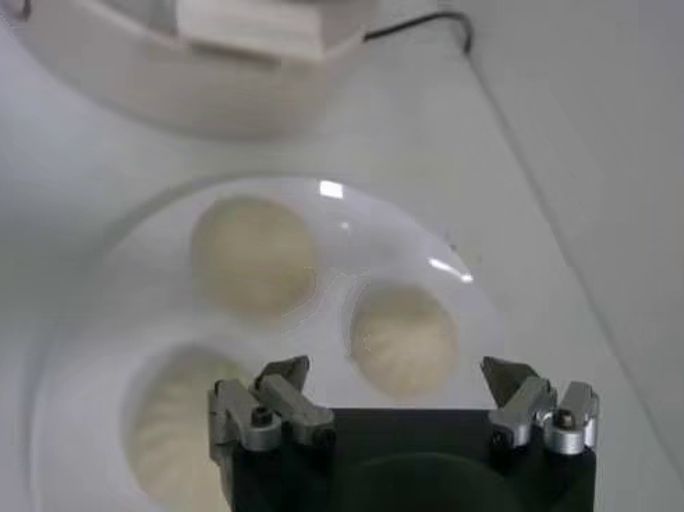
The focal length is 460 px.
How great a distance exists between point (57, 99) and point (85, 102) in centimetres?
1.5

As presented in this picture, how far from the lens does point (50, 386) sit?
0.253m

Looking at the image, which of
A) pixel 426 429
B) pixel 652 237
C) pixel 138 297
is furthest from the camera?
pixel 652 237

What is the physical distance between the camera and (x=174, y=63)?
320mm

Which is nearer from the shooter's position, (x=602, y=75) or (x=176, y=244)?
(x=176, y=244)

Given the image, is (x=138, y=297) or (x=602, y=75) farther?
(x=602, y=75)

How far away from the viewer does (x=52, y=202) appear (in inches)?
11.06

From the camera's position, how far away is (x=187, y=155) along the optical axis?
0.306 meters

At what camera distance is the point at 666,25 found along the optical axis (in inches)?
12.84

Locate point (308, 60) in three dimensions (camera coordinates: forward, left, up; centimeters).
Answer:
(35.2, 2.5, 15.0)

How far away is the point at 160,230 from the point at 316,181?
4.06 inches

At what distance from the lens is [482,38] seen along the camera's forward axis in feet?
1.378

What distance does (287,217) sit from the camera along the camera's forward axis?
30.5cm

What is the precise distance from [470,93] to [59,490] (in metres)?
0.398

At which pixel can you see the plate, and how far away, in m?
[78, 362], 0.259 m

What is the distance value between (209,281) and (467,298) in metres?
0.179

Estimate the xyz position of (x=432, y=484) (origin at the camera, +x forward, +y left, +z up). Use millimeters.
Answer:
(123, -25, -63)

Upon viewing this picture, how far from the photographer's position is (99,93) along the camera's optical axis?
0.306m
